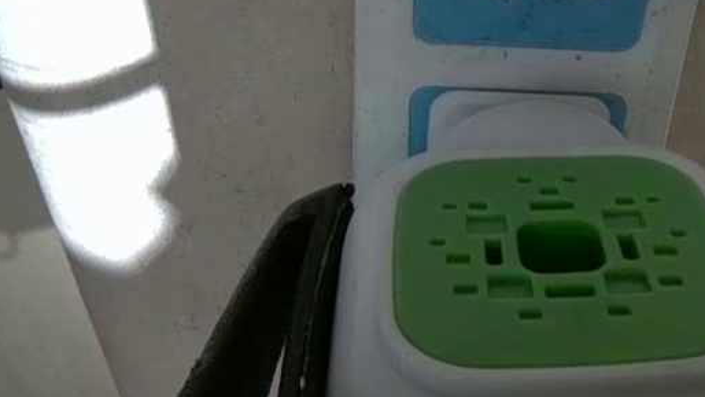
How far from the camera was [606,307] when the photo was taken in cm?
8.0

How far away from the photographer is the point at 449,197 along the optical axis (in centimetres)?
9.6

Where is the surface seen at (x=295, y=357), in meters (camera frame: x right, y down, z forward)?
(-0.005, 0.016, 0.090)

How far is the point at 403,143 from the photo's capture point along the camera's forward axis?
0.14 meters

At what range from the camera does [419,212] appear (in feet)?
0.31

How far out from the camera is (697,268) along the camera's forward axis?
8.3 centimetres

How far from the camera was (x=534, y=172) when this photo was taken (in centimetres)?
9.8

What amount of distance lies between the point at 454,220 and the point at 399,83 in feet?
0.15

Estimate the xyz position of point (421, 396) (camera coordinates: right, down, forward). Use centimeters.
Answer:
(0.6, 1.7, 7.7)

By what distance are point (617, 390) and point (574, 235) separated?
0.070ft

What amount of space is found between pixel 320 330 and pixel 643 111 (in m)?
0.07

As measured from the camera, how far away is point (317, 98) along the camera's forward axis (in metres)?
0.18

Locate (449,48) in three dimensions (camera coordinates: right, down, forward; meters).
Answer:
(0.015, -0.022, 0.132)

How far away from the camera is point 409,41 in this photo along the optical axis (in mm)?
132

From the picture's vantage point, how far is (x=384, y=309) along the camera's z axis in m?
0.08
